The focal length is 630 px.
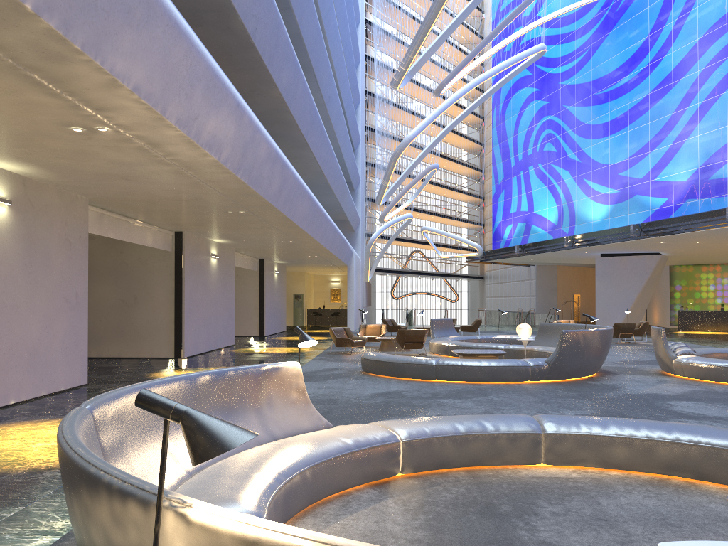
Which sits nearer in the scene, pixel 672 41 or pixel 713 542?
pixel 713 542

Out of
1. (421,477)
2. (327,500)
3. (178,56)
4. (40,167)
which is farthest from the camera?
(40,167)

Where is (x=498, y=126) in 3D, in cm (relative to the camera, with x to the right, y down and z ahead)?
(884, -1106, 4156)

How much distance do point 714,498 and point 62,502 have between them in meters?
5.00

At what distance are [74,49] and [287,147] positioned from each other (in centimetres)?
1671

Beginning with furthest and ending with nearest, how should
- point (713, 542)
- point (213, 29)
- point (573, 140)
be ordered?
point (573, 140)
point (213, 29)
point (713, 542)

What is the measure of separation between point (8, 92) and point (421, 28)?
13868mm

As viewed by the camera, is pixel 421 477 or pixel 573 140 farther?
pixel 573 140

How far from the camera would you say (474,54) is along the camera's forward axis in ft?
72.8

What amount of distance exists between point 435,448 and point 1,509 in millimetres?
3402

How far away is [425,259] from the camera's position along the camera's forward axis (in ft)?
171

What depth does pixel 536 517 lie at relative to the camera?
4.42 meters

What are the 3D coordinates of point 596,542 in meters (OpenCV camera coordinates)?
(1.46, 1.56, 3.96)

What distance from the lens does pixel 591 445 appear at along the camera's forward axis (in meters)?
5.58

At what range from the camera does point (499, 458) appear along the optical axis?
565cm

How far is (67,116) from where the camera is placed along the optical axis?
6581mm

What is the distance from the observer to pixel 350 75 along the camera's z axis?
112 ft

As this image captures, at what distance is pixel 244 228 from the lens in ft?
54.4

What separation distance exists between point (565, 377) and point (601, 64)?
79.3ft

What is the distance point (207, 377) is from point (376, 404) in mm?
4823

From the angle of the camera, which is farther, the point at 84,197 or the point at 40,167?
the point at 84,197

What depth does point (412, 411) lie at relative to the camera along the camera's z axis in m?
8.68

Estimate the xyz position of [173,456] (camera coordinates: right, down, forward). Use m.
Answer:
(-1.23, 1.05, 4.07)
